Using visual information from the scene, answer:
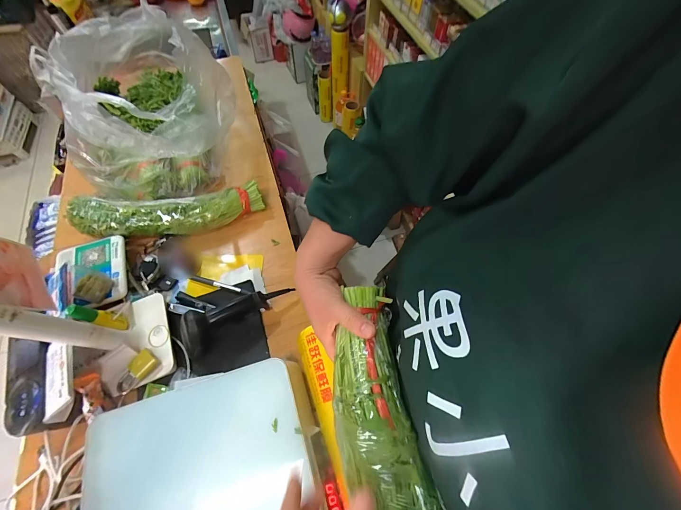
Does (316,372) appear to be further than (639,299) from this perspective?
Yes

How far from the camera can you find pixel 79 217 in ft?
1.920

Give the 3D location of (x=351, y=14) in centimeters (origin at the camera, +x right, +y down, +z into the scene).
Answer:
(5.6, -120.4, 151.4)

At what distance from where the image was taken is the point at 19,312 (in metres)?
0.353

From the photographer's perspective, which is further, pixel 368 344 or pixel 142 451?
pixel 142 451

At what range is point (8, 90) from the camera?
183.3 centimetres

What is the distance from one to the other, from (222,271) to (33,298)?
0.867ft

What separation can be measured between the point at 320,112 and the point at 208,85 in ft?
5.142

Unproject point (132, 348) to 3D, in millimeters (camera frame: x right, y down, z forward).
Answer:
(-336, 151, 488)

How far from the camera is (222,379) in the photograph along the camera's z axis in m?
0.423

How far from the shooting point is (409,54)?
1.231m

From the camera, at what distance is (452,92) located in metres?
0.235

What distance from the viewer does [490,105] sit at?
0.213 m

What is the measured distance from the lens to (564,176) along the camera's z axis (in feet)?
0.560

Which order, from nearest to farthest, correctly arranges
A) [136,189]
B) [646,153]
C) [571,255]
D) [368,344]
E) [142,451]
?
1. [646,153]
2. [571,255]
3. [368,344]
4. [142,451]
5. [136,189]

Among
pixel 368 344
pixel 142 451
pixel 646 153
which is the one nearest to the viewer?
pixel 646 153

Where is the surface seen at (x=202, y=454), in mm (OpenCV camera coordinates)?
(-177, 255, 386)

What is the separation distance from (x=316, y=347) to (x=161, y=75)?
2.573 feet

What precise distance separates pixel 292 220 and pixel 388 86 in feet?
1.961

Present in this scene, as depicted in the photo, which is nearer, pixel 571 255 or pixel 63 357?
pixel 571 255

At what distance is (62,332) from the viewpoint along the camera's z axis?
0.397 metres

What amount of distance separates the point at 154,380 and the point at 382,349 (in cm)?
39.4

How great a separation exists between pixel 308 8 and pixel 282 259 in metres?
1.882
